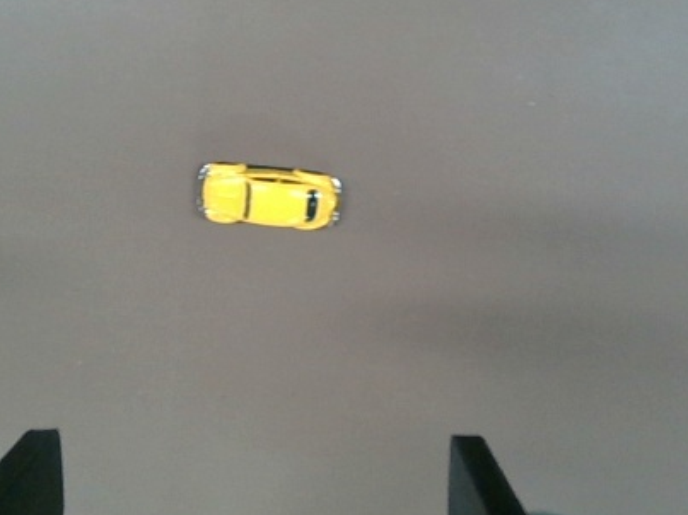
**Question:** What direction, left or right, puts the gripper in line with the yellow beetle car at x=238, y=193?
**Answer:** left

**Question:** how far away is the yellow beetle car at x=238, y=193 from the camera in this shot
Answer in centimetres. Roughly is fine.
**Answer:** 51

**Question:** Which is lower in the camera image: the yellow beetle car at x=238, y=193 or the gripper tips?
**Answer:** the gripper tips

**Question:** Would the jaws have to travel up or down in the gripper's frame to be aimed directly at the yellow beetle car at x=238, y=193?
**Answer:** up

